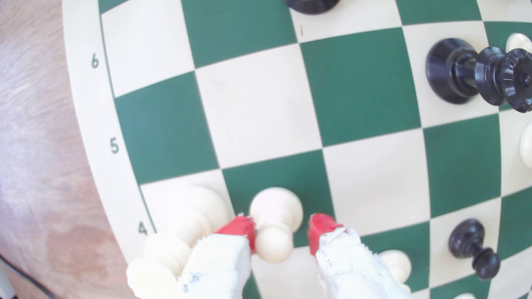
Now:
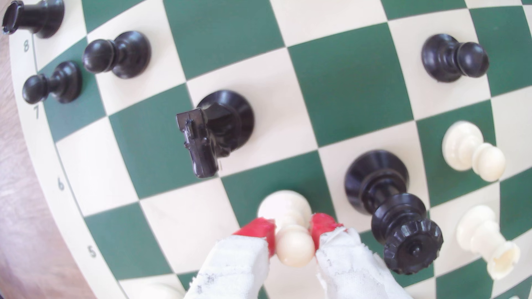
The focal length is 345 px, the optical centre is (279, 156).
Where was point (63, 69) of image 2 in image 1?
out of view
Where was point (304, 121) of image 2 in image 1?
[389, 0]
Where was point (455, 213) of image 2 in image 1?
[518, 124]
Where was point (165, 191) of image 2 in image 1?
[230, 58]
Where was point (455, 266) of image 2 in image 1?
[517, 188]
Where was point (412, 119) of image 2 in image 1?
[480, 20]
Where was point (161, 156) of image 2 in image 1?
[234, 19]
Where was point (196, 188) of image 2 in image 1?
[270, 55]
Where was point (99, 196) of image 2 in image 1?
[143, 70]
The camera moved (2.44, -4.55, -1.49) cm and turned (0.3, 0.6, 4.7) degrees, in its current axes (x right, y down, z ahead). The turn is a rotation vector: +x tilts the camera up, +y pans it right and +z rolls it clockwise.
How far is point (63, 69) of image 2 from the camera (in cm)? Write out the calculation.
In image 1: out of view, so can't triangulate
Depth by eye ≈ 10.9 cm
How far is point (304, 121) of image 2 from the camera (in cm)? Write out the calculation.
In image 1: (389, 0)
Lens distortion: too large to triangulate
Depth by eye ≈ 11.8 cm
